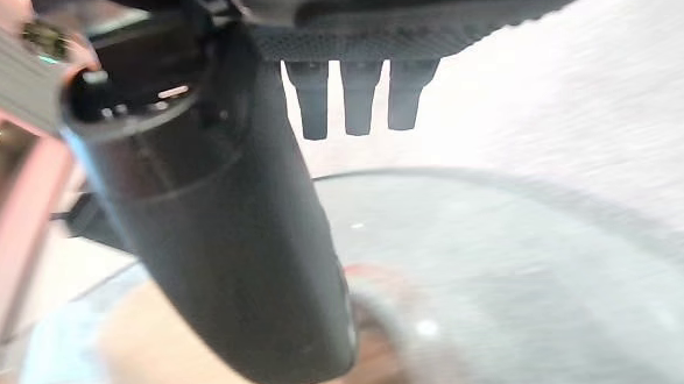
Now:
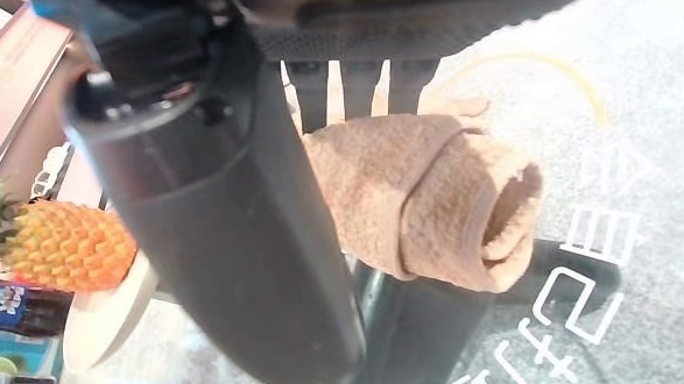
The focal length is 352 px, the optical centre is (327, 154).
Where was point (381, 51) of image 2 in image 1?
on the gripper
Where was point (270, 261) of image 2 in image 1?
moved
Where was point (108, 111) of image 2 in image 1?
on the gripper
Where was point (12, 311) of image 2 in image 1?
out of view
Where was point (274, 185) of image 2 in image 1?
moved
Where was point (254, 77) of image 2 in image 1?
on the gripper
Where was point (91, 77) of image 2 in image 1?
on the gripper
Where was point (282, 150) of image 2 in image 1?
on the gripper
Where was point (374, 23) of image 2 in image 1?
on the gripper
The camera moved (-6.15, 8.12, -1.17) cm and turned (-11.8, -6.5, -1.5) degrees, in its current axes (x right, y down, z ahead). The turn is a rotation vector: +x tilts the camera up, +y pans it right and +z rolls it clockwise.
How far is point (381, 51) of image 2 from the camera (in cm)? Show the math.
Same point in image 1: it moves with the camera, so can't triangulate
Depth by eye ~ 7.0 cm
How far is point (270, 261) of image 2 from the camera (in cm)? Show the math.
Same point in image 1: it moved, so can't triangulate
Depth by eye ~ 7.2 cm
